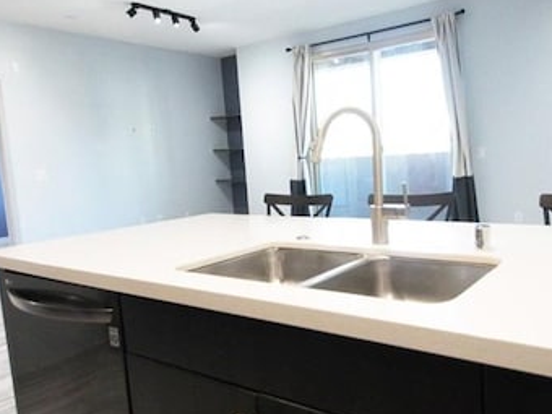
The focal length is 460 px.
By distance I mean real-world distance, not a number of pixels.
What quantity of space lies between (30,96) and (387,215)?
478cm

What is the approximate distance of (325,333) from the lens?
832 mm

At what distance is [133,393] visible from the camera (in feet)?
4.13

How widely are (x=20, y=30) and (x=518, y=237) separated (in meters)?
5.29

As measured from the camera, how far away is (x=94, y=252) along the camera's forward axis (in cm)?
157

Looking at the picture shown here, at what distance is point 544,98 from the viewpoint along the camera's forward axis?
375 cm

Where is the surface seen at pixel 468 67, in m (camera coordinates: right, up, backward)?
(1.87, 1.35, -4.20)

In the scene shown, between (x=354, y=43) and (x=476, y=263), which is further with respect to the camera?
(x=354, y=43)

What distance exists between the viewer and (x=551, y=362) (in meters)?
0.55

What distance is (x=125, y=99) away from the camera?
19.3ft

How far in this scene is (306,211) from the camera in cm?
330

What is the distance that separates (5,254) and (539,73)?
4.05 metres

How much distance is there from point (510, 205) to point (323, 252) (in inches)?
133

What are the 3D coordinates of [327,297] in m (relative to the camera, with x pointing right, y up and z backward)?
(0.10, -0.17, -0.87)

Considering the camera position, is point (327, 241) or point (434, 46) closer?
point (327, 241)

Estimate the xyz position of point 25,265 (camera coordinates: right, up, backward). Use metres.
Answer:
(-0.74, -0.18, -1.54)

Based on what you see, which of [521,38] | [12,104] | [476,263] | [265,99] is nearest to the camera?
[476,263]

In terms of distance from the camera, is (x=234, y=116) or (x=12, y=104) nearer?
(x=12, y=104)

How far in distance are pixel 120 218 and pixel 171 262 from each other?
4793mm

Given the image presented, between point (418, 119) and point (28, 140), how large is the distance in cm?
396

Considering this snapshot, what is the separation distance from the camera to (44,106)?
205 inches

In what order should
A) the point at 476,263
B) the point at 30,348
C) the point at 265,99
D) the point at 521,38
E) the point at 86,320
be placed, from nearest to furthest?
the point at 476,263 < the point at 86,320 < the point at 30,348 < the point at 521,38 < the point at 265,99

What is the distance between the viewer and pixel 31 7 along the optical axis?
4479 mm
